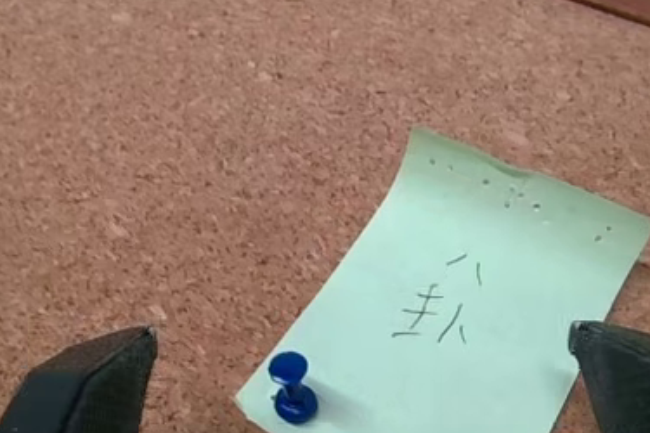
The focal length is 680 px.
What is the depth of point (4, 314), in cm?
13.9
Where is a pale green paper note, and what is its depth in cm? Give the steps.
Location: (456, 397)
Endpoints: (335, 271), (569, 389)
Size in the image = √((569 − 335)² + (389 − 271)²) = 262 px
Actual size ≈ 5.0 cm
Depth = focal length × actual size ÷ size in the image = 680 × 5.0 ÷ 262 = 13.0 cm
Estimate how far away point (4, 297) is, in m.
0.142
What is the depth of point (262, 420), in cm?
12.2
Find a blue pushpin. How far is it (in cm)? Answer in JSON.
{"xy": [295, 402], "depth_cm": 12.0}
